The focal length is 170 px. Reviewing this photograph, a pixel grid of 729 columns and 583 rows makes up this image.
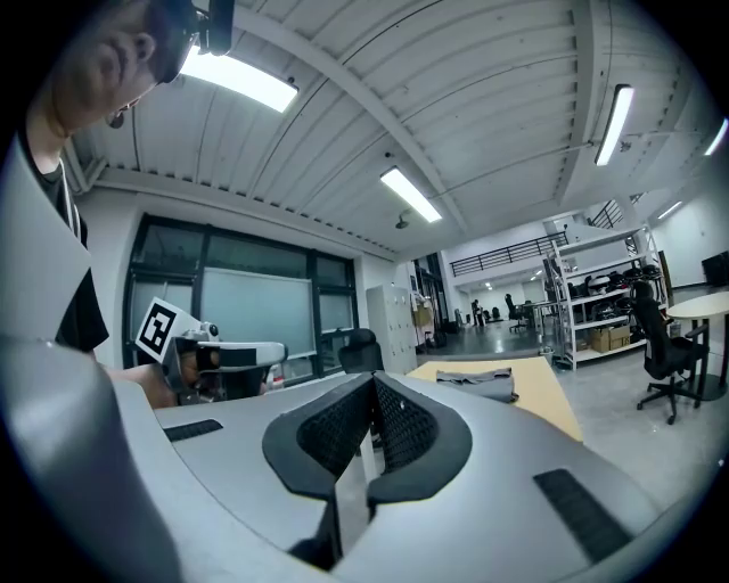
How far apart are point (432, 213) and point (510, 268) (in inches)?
188.48

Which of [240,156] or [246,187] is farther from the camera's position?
[246,187]

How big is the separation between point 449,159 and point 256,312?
320.3 centimetres

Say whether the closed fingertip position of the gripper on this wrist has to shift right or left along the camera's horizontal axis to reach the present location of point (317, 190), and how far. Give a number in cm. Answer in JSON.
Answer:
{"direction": "left", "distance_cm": 72.3}

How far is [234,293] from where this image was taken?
1.996 meters

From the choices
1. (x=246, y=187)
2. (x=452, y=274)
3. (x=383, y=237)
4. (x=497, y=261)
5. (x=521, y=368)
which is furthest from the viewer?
(x=452, y=274)

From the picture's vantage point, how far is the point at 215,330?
0.616ft

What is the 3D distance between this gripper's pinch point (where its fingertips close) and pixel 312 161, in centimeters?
214.3

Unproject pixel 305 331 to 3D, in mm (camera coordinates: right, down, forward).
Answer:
(-1109, 656, 2694)

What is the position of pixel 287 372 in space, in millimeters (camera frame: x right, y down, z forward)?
(-1348, 1275, 2409)

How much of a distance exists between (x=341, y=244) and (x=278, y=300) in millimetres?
1461

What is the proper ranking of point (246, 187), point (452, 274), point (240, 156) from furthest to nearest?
point (452, 274), point (246, 187), point (240, 156)

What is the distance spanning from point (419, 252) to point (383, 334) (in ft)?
7.221

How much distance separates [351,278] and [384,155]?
2.446m

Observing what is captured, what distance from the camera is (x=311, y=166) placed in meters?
1.605

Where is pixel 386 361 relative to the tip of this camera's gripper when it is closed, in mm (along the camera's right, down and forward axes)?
(245, 1160, 2775)

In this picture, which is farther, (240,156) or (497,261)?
(497,261)

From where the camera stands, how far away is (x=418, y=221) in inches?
117.67

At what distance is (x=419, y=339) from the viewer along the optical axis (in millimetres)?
4541

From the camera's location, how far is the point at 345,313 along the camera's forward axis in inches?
133.48

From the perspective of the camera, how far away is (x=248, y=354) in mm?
160

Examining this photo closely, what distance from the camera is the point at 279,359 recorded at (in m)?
0.178

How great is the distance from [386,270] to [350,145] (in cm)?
292.3

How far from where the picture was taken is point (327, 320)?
305.0cm

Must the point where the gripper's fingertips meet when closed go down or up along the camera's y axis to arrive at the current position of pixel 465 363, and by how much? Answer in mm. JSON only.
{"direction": "down", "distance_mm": 559}

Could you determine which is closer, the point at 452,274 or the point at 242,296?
the point at 242,296

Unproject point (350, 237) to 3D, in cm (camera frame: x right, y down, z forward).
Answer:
(-44.1, -106.2, 322.4)
